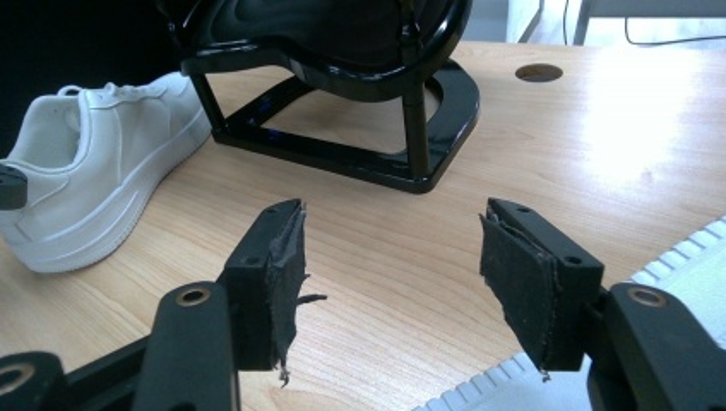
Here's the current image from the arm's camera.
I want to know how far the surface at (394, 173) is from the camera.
30.9 centimetres.

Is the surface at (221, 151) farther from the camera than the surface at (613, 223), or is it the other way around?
The surface at (221, 151).

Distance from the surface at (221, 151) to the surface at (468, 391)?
36.7 centimetres.

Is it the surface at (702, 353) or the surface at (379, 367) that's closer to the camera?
The surface at (702, 353).

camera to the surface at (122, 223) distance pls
32.1 centimetres.

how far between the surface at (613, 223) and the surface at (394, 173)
16.0 centimetres.

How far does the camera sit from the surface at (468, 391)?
11.2 centimetres.

